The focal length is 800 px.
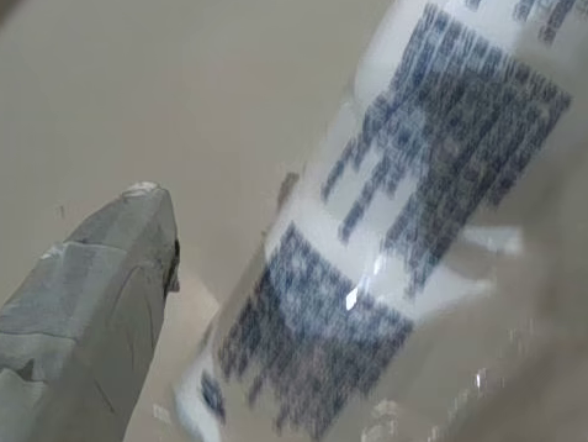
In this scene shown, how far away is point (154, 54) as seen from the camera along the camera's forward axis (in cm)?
18.4

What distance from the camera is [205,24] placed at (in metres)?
0.177

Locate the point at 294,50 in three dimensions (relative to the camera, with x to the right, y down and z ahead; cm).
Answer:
(0.0, -3.6, 17.1)

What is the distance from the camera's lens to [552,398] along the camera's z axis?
5.80 inches

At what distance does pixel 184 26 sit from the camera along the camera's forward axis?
0.587 feet

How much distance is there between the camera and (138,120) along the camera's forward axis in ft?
0.627

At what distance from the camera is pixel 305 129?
0.176m

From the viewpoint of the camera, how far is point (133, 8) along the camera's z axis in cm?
18.2

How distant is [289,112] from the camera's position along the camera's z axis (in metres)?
0.176

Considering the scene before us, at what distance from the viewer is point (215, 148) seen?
0.186 meters

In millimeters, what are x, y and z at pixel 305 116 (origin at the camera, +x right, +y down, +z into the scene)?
(3, -22, 175)
